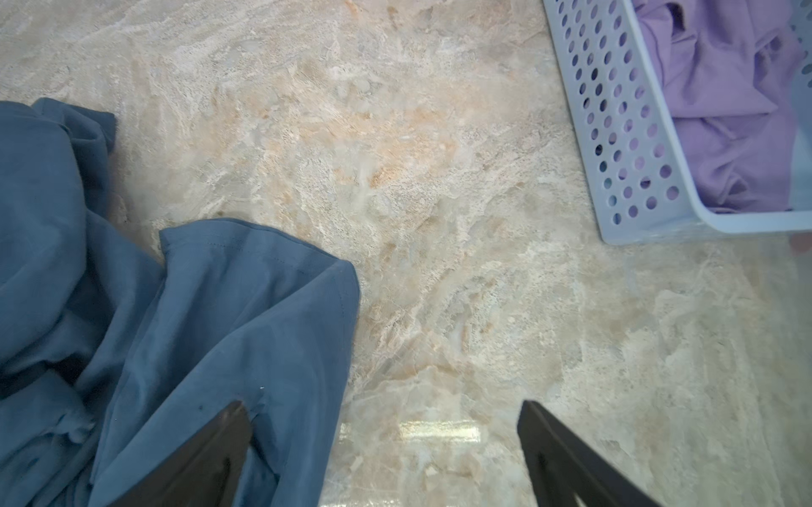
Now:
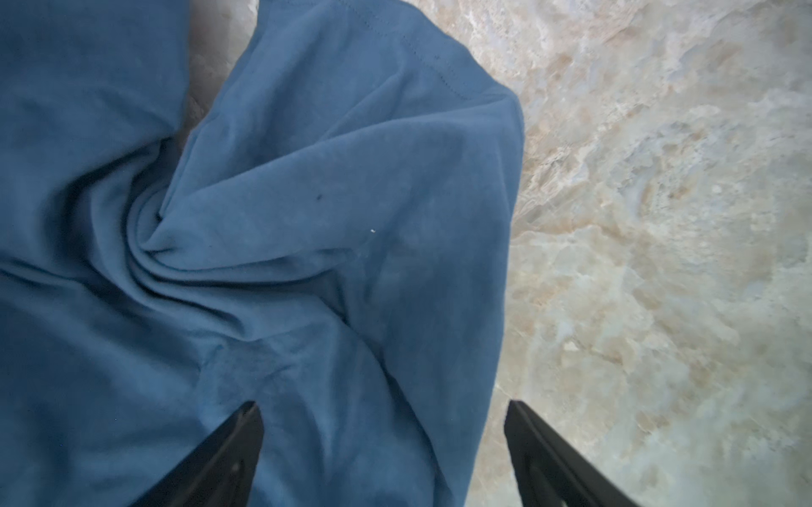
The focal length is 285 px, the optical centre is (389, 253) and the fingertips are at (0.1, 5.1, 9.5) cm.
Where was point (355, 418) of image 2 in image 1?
out of view
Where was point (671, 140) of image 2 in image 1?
[474, 290]
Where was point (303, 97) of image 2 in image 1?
[199, 322]
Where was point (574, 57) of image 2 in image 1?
[396, 243]
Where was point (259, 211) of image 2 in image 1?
[161, 446]
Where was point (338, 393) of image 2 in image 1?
out of view
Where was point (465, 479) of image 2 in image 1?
out of view
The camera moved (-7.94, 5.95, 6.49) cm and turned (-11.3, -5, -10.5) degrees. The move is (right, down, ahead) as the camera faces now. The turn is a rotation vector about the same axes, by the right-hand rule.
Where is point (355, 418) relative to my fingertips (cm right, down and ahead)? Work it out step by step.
Same point in image 1: out of view, so can't triangulate
Depth: about 15.2 cm
Right of the camera: about -1.8 cm
Down from the camera: about 8.2 cm
Offset = (right, down, depth) - fingertips = (-1.8, 8.2, 15.2) - (0.1, 5.1, 9.5) = (-1.9, 3.1, 5.7) cm
Between the fingers? no
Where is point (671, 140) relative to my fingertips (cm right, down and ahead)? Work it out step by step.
Same point in image 1: (474, 290)
Lens distortion: small
Without the rotation = (474, 290) rotated by (11.3, 5, 10.5) degrees = (497, 252)
Shift in x = 497 - 671 = -174 px
Pixels from centre = 497 - 389 = 108 px
Depth = (focal length * move right - pixels from centre * move ahead) / shift = (285 * (-7.94) - 108 * 6.49) / (-174) = (-2262.9 - 700.92) / (-174) = -2963.82 / (-174) = 17.0 cm
Right of the camera: about 16.9 cm
Down from the camera: about -6.4 cm
Offset = (right, down, depth) - fingertips = (16.9, -6.4, 17.0) - (0.1, 5.1, 9.5) = (16.8, -11.5, 7.5) cm
Between the fingers? no
